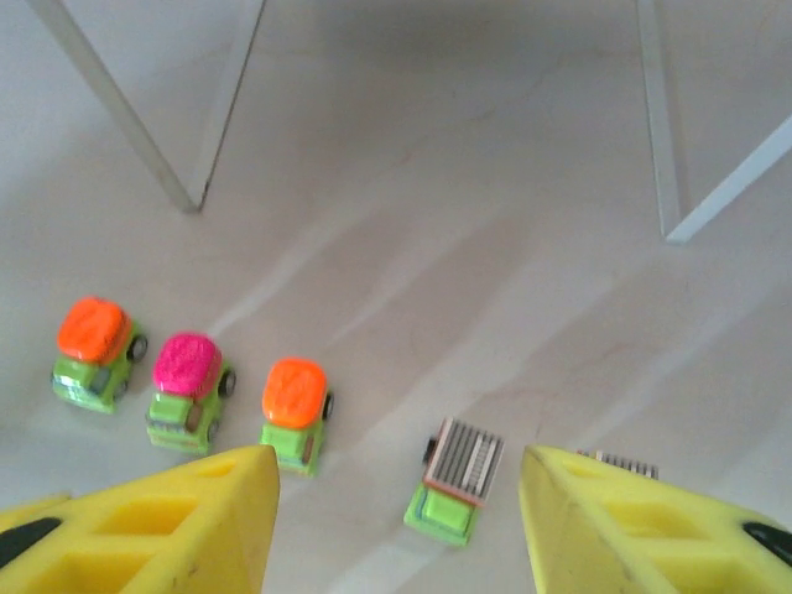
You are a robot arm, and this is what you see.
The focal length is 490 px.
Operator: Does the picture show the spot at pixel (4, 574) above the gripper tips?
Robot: no
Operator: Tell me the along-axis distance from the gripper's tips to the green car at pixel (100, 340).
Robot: 0.120 meters
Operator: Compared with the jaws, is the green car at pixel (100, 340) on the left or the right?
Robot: left
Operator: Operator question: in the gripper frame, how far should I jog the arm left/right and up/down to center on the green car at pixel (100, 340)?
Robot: 0.138 meters to the left, 0.046 meters down
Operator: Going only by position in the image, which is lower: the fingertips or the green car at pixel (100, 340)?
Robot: the fingertips
